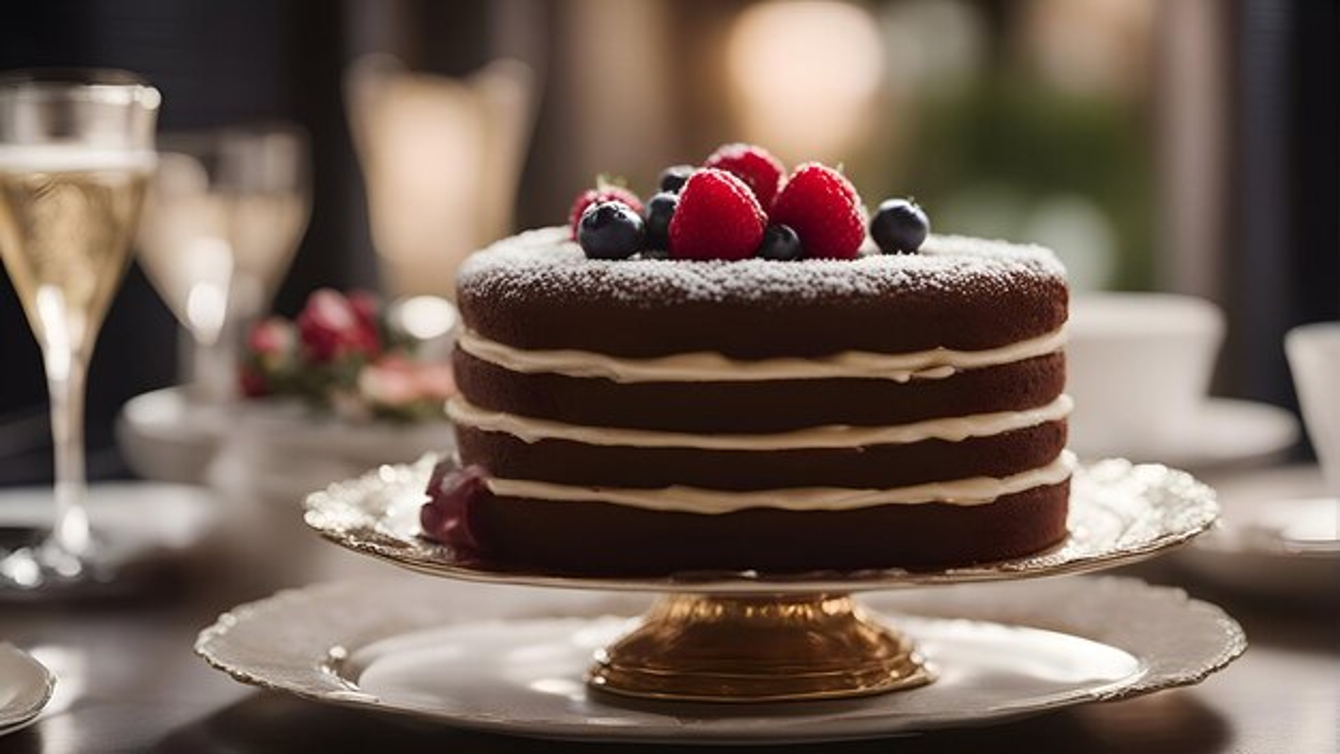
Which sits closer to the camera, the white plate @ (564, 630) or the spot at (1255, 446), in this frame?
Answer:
The white plate @ (564, 630)
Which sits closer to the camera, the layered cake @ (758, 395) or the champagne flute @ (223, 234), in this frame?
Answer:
The layered cake
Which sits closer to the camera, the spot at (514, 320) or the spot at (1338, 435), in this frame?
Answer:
The spot at (514, 320)
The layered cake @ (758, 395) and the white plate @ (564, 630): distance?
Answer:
0.142m
